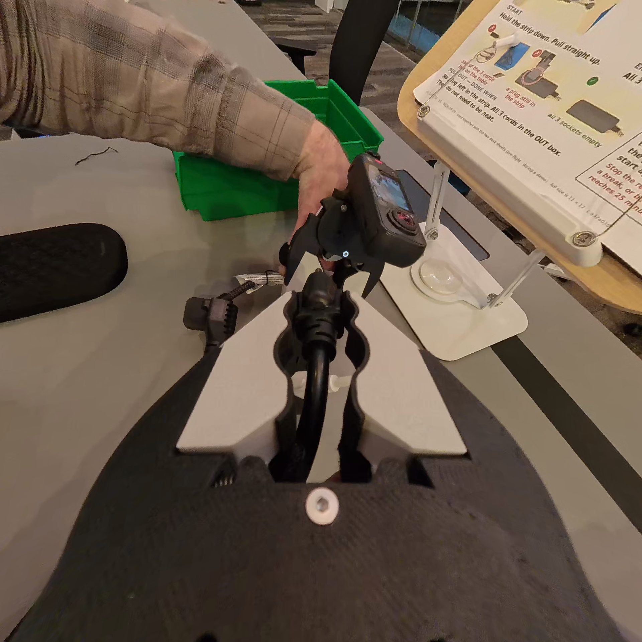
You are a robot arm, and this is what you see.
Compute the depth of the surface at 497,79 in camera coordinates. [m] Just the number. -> 0.250
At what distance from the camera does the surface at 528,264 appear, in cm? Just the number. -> 26.4
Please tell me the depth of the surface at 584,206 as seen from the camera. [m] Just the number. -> 0.199
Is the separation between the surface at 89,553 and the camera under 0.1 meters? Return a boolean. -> True
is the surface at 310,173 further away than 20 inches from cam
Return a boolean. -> False
